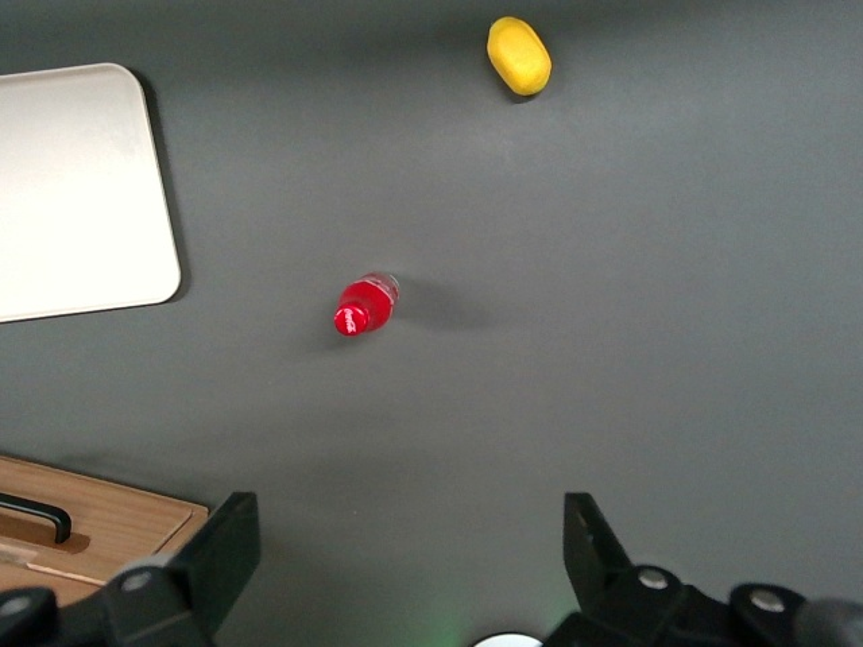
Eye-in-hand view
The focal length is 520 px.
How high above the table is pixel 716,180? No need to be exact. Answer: 0 millimeters.
